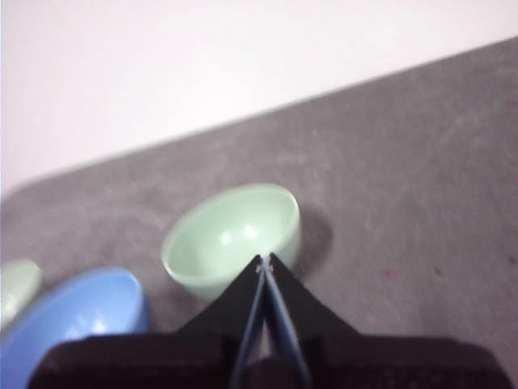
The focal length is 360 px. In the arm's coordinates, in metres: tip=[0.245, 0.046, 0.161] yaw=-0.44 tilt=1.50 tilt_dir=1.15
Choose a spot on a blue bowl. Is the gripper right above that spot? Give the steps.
Blue bowl: pixel (73, 321)
Going straight down, the gripper lands: below the picture
Gap right in the picture ≈ -0.233 m
Gap up in the picture ≈ 0.161 m
Picture right, in the arm's axes = (cos(yaw), sin(yaw)) = (cos(-0.44), sin(-0.44)) = (0.905, -0.426)
Picture up, in the arm's axes = (-sin(yaw), cos(yaw)) = (0.426, 0.905)
Move = gap right · picture right + gap up · picture up = -0.233 · (0.905, -0.426) + 0.161 · (0.426, 0.905) = (-0.142, 0.245) m
Goal = tip + move = (0.245, 0.046) + (-0.142, 0.245) = (0.103, 0.291) m
Distance to move = √((-0.142)² + 0.245²) = 0.283 m
Lined up (within 0.02 m)? 0.283 ≥ 0.02, so no
